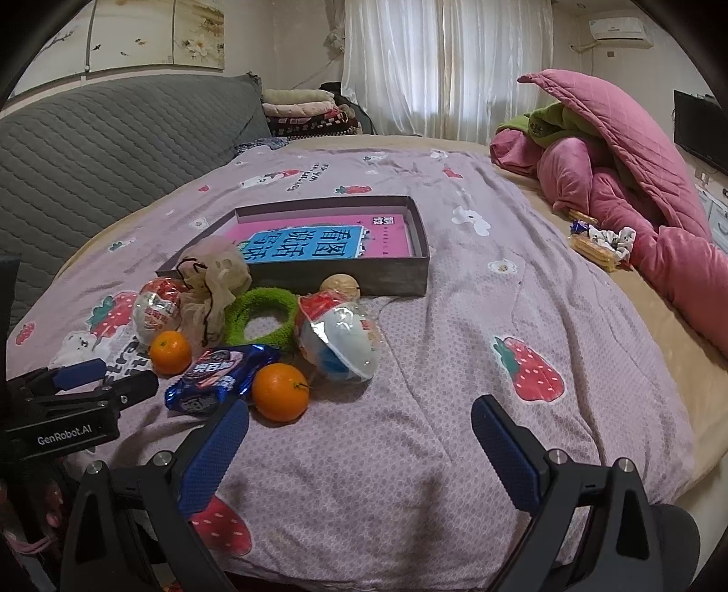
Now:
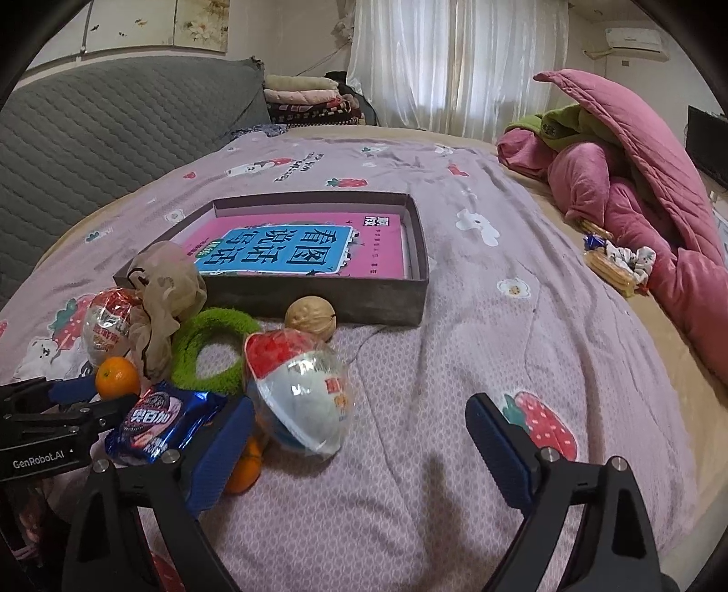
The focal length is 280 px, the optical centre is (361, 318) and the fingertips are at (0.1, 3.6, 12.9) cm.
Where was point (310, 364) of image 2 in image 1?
[349, 310]
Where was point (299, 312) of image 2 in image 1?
[331, 285]
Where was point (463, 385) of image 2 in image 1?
[462, 333]
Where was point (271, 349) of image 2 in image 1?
[319, 301]
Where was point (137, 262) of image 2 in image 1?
[187, 254]
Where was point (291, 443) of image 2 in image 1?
[336, 370]
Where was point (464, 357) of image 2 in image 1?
[462, 314]
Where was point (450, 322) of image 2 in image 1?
[448, 290]
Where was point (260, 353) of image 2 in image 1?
[311, 305]
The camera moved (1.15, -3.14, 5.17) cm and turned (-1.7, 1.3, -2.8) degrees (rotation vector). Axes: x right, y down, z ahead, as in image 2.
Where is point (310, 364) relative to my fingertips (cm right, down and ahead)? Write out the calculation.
Same point in image 1: (349, 310)
Lens distortion: small
Without the rotation = (349, 310) rotated by (1.7, -1.3, 2.8) degrees = (343, 301)
Shift in y = 301 - 364 = -63 px
Pixels from centre = 301 - 318 = -17 px
Depth = (focal length · move down - pixels from centre · move ahead) / shift = (280 · (-3.14) - (-17) · 5.17) / (-63) = (-879.2 - (-87.89)) / (-63) = -791.31 / (-63) = 12.6 cm
Right of the camera = (x - centre x) · depth / focal length = (310 - 361) · 12.6 / 280 = -2.3 cm
Down from the camera = (y - centre y) · depth / focal length = (364 - 318) · 12.6 / 280 = 2.1 cm
Offset = (right, down, depth) - fingertips = (-2.3, 2.1, 12.6) - (0.1, 3.6, 12.9) = (-2.4, -1.5, -0.3) cm
Between the fingers? maybe
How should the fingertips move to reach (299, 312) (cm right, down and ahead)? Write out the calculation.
Same point in image 1: (331, 285)
Lens distortion: small
Without the rotation = (331, 285) rotated by (1.7, -1.3, 2.8) degrees = (326, 275)
Shift in y = 275 - 312 = -37 px
Pixels from centre = 275 - 318 = -43 px
Depth = (focal length · move down - pixels from centre · move ahead) / shift = (280 · (-3.14) - (-43) · 5.17) / (-37) = (-879.2 - (-222.31)) / (-37) = -656.89 / (-37) = 17.8 cm
Right of the camera = (x - centre x) · depth / focal length = (299 - 361) · 17.8 / 280 = -3.9 cm
Down from the camera = (y - centre y) · depth / focal length = (312 - 318) · 17.8 / 280 = -0.4 cm
Offset = (right, down, depth) - fingertips = (-3.9, -0.4, 17.8) - (0.1, 3.6, 12.9) = (-4.0, -4.0, 4.9) cm
Between the fingers? no
